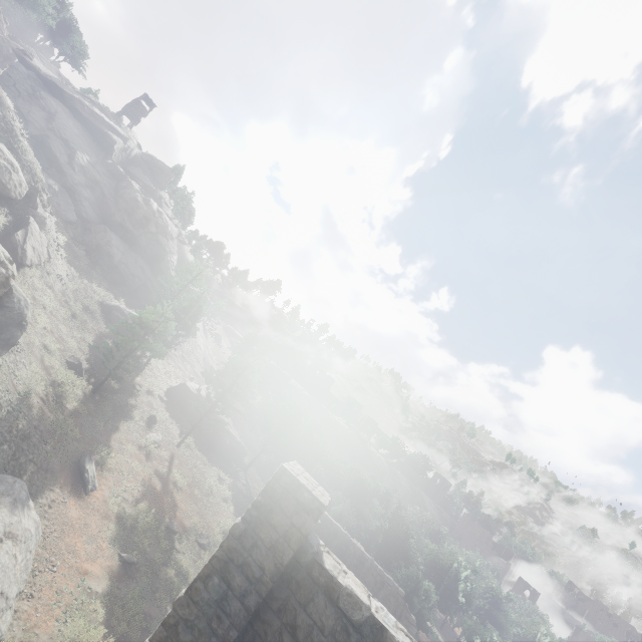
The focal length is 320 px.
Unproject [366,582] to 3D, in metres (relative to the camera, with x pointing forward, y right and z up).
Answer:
(29.95, 4.26, -24.38)

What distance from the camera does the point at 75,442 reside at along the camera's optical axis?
68.8ft

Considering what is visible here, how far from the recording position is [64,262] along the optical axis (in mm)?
33969

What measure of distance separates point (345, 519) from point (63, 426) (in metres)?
30.3

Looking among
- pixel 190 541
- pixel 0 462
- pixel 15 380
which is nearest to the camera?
pixel 0 462

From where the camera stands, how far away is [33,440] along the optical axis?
18.0 m

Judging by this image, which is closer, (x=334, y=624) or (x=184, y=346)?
(x=334, y=624)

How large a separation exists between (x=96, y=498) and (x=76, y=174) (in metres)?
45.4

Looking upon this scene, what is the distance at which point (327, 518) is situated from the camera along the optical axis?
32375mm

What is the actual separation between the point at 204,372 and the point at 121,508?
1337 centimetres

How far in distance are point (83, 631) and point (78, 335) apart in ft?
75.4

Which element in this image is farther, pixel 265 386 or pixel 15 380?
pixel 265 386

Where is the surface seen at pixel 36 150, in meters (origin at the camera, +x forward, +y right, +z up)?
(42.78, -37.90, 22.66)

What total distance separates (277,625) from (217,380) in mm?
27640

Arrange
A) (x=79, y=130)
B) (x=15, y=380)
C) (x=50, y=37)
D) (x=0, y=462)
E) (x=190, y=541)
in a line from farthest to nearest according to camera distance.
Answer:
(x=50, y=37) > (x=79, y=130) > (x=190, y=541) > (x=15, y=380) > (x=0, y=462)

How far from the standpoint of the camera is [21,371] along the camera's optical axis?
1930 centimetres

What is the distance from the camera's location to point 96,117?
175ft

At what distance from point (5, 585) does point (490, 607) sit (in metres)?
70.2

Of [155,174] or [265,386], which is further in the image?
[155,174]

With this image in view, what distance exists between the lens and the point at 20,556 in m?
13.3

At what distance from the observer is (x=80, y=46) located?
77.6 metres

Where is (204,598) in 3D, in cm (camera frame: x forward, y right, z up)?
(633, -230, -547)

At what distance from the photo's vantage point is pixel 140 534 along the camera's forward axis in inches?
798
